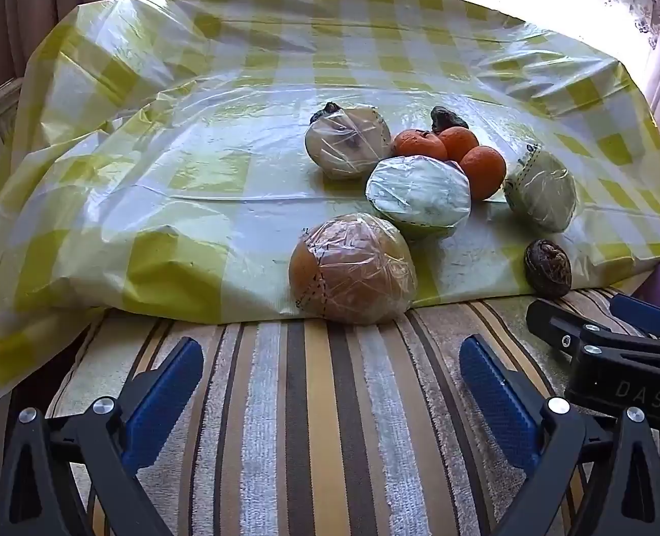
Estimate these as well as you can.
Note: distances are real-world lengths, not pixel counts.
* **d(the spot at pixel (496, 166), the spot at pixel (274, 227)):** 15.6 cm
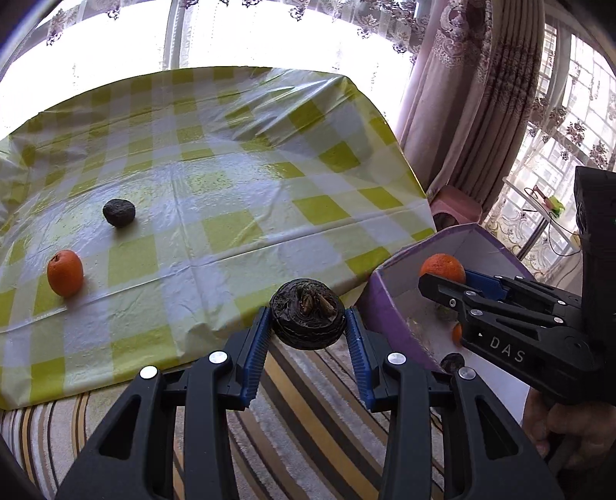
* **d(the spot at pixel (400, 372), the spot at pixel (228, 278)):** 16.1 cm
